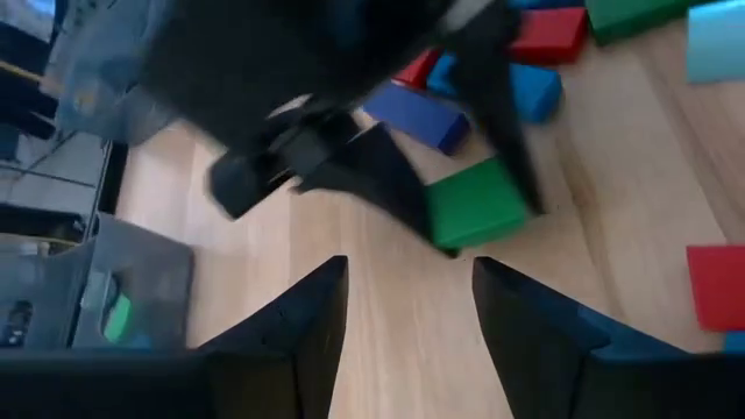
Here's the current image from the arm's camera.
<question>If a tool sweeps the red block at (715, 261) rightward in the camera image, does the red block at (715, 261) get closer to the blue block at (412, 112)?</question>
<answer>no</answer>
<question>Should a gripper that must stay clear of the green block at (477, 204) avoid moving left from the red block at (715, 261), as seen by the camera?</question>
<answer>yes</answer>
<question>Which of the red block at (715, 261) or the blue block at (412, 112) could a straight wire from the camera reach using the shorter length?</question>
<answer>the red block</answer>
